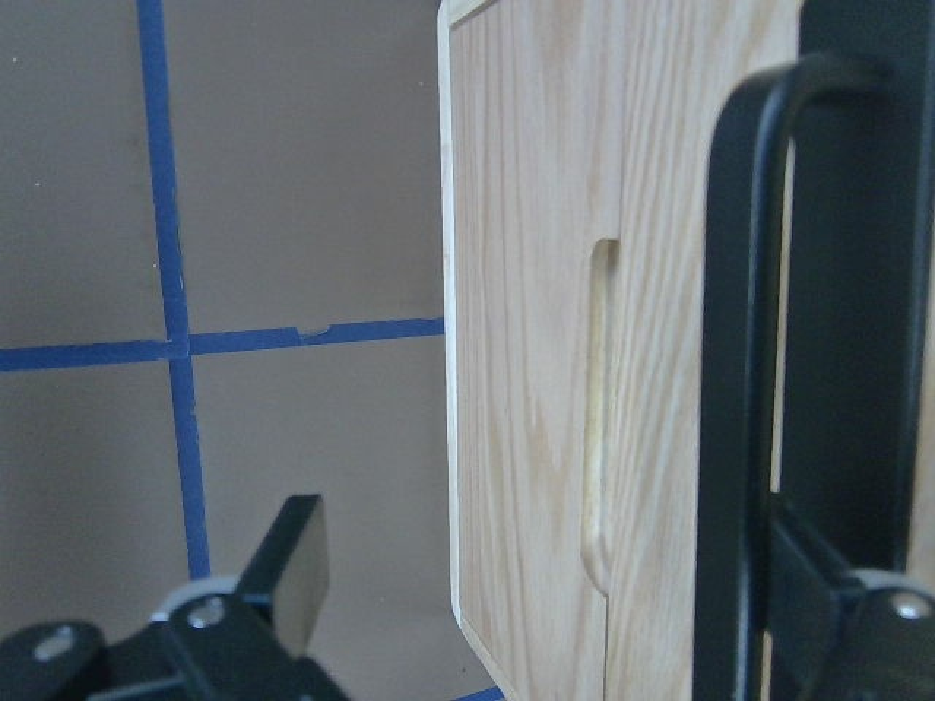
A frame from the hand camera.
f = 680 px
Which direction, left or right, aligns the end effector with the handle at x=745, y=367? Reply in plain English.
Relative to my fingers, the handle at x=745, y=367 is on my right.

